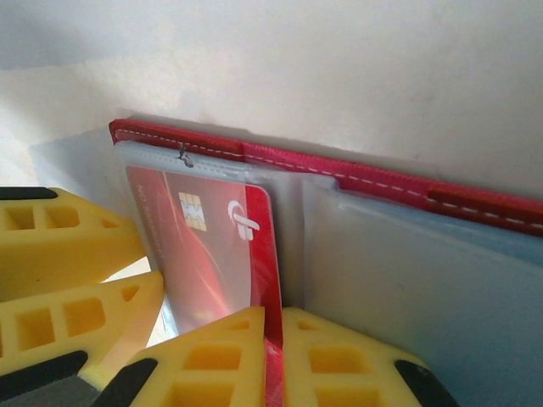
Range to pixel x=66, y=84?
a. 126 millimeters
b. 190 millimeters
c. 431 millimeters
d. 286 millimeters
a.
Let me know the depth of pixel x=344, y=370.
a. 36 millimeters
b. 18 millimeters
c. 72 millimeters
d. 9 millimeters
c.
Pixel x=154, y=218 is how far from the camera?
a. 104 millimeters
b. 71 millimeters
a.
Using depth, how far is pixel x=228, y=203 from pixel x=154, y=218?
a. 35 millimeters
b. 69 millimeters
a.
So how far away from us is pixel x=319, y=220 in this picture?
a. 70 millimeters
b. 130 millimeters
a.
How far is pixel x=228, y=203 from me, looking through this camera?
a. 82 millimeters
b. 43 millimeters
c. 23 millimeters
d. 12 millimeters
a.
